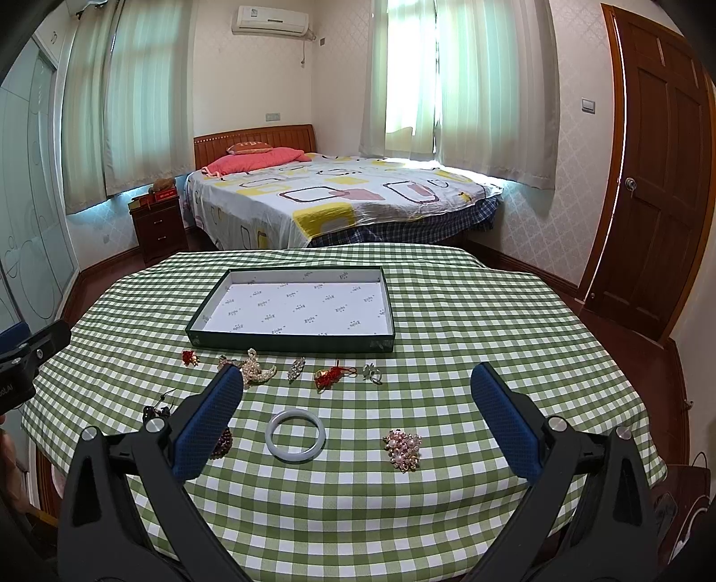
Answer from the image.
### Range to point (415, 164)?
1.92 meters.

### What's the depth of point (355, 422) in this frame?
0.30 meters.

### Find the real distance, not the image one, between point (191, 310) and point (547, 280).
1.93 meters.

